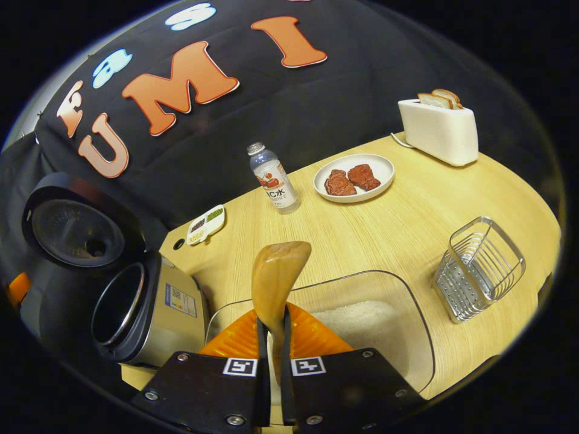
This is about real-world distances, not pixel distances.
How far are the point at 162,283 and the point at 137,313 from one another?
0.06 meters

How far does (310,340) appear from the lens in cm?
8.7

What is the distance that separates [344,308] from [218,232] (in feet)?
1.50

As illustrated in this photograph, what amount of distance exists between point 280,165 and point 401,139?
1.488ft

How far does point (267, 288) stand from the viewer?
0.322 ft

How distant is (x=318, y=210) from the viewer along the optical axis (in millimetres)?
447

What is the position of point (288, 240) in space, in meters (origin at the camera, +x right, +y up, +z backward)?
(-0.001, -0.057, -0.407)

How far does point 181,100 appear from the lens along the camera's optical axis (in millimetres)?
456

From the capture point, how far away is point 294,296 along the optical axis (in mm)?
290

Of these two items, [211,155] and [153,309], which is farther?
[211,155]

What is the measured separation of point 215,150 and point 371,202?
0.54 m

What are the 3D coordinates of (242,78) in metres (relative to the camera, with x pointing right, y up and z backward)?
(-0.131, 0.497, -0.446)

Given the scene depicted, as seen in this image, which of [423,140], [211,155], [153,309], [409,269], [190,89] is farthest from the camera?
[211,155]

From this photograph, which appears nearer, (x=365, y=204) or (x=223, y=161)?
(x=365, y=204)

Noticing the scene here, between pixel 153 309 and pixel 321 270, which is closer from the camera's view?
pixel 153 309

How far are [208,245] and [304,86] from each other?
648mm

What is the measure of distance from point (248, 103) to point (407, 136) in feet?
1.63

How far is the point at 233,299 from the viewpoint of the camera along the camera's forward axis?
33.0 cm

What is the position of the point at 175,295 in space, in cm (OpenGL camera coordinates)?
(-15.3, -12.3, -21.3)

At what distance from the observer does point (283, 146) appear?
0.64m

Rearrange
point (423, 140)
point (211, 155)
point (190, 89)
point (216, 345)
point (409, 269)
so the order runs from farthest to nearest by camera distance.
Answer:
point (211, 155) > point (190, 89) > point (423, 140) > point (409, 269) > point (216, 345)

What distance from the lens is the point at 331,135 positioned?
62.3 centimetres

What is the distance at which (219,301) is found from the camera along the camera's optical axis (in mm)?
335
